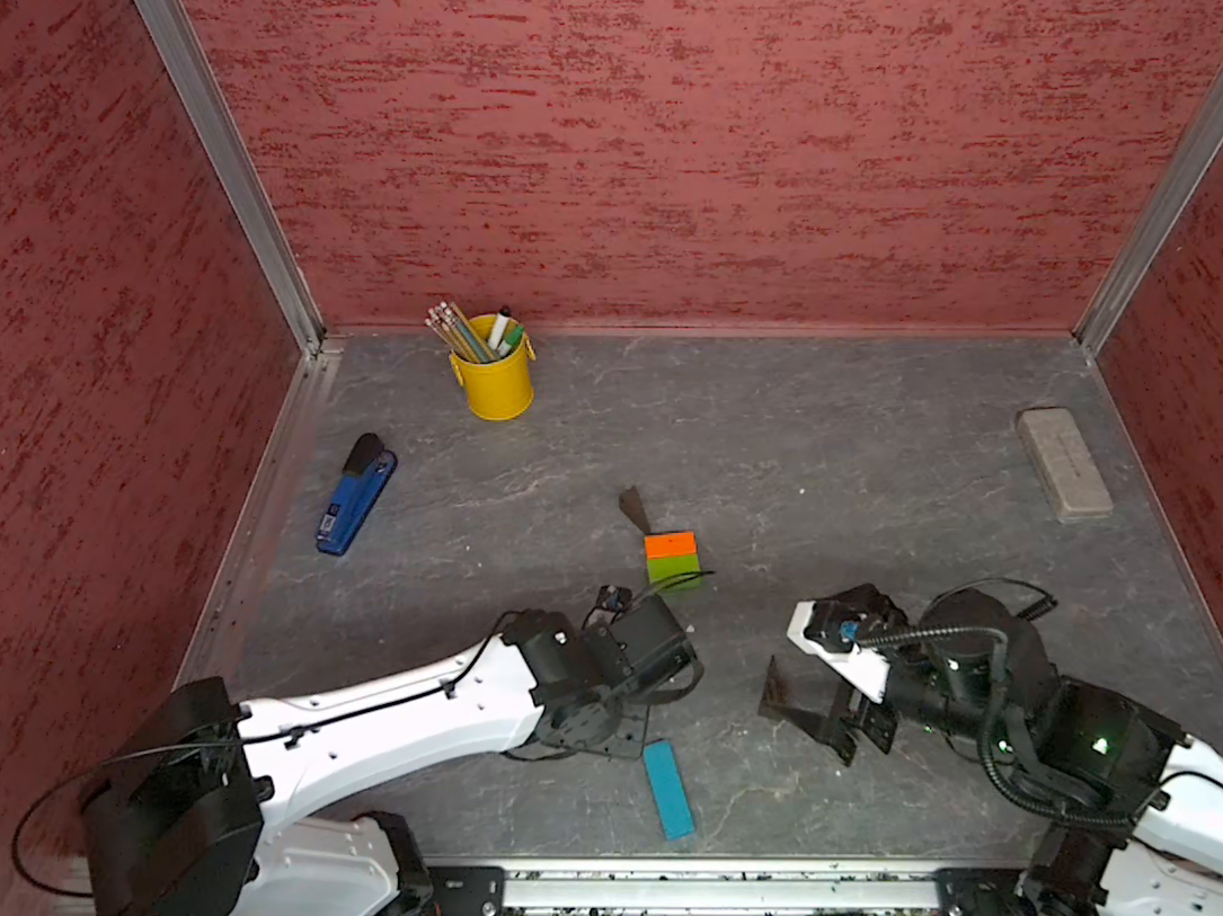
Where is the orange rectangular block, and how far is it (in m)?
(666, 543), 0.977 m
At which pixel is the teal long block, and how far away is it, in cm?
(662, 763), 83.4 cm
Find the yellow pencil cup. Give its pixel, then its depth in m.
(498, 390), 1.109 m
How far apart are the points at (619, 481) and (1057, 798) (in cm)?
64.1
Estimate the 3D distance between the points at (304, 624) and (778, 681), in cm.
54.4
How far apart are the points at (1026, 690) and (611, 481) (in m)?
0.61
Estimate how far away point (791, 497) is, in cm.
105.6
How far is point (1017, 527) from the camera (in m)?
1.03
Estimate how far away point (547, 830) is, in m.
0.80
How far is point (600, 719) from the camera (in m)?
0.60
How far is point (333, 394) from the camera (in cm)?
116.1
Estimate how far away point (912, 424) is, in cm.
114.0
